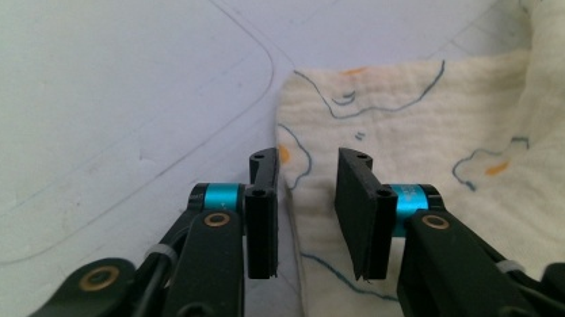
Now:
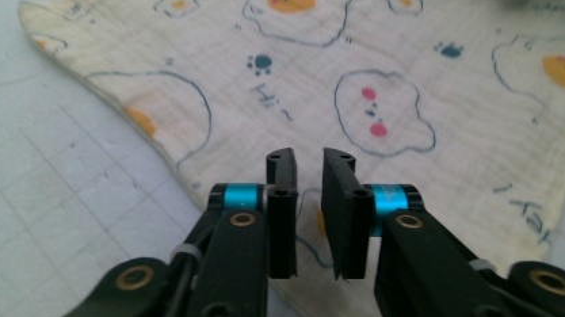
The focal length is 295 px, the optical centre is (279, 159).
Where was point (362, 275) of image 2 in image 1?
on the gripper
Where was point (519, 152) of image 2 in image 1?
out of view
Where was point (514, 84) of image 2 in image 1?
out of view
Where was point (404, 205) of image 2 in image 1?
on the gripper
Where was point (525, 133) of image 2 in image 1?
out of view
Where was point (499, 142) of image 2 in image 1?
out of view
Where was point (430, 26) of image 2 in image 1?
out of view
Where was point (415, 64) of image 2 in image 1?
out of view
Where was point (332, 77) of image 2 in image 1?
hidden
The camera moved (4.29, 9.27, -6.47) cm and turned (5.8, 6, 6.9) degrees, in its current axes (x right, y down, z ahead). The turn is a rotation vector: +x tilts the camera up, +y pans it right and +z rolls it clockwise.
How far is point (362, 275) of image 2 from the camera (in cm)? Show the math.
In image 1: it moves with the camera, so can't triangulate
Depth: about 7.8 cm
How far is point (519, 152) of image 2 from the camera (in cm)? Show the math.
In image 1: out of view, so can't triangulate
Depth: about 14.3 cm
